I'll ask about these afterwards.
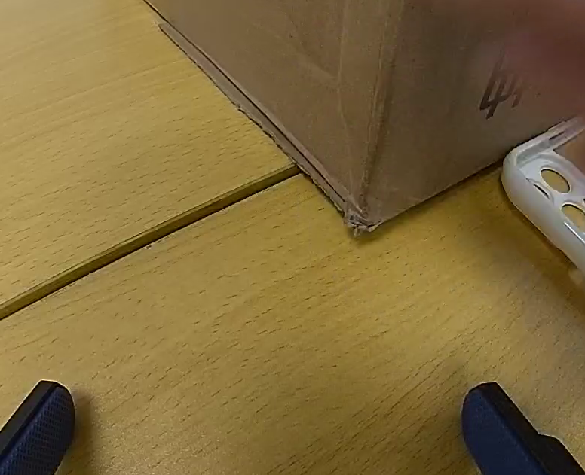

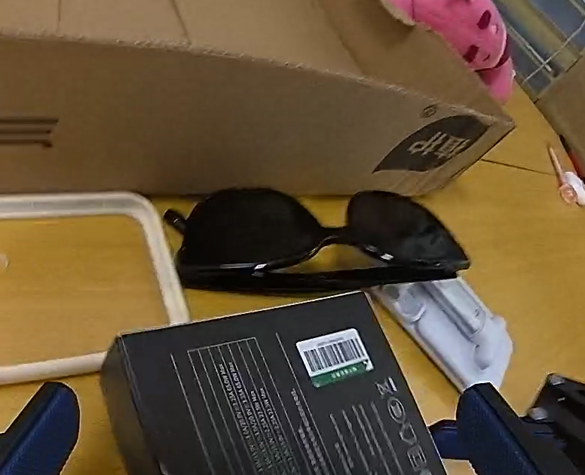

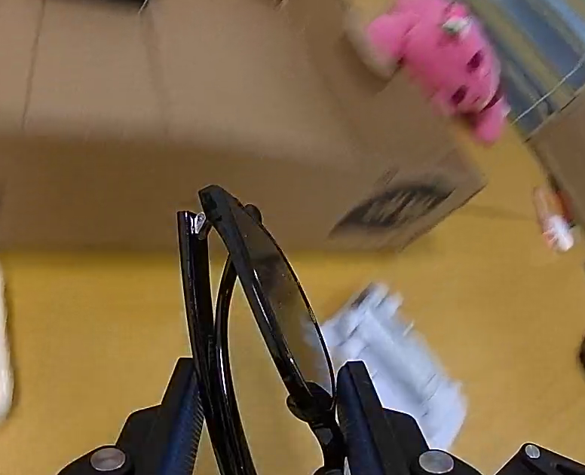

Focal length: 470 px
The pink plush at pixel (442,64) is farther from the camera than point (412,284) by 18.5 centimetres.
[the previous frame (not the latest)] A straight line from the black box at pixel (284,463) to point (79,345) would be 8.6 centimetres long.
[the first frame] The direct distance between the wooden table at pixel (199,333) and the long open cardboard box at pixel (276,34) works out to 9.4 centimetres.
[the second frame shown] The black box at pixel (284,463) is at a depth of 12.5 centimetres.
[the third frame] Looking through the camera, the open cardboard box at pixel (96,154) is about 14.8 centimetres away.
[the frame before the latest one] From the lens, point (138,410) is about 11.6 centimetres away.
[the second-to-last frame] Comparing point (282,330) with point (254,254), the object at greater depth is point (254,254).
